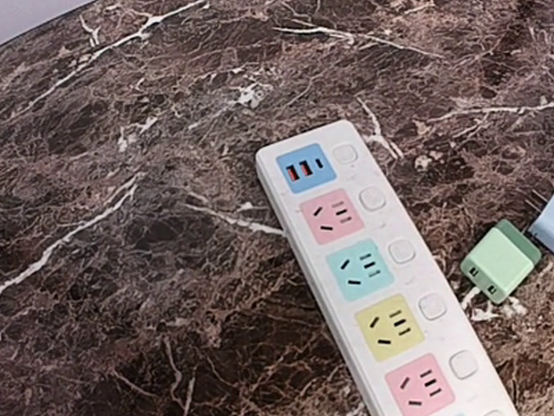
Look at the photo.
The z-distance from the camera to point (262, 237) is 14 in.
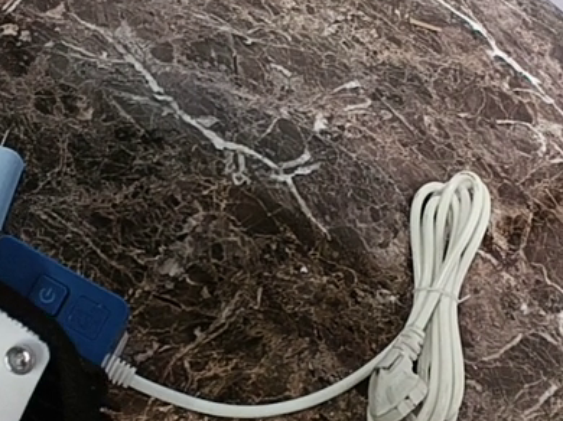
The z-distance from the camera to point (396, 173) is 13 in.
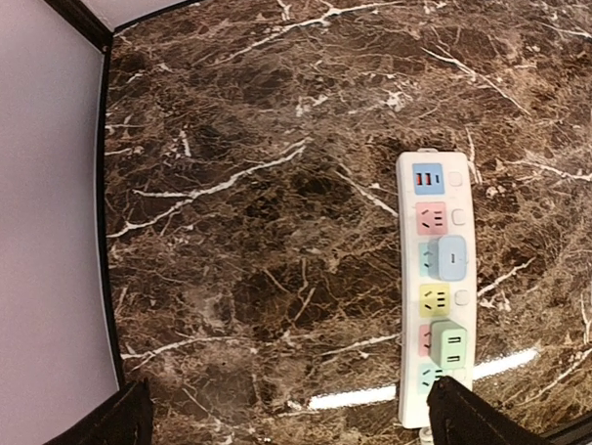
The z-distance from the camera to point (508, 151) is 14 in.
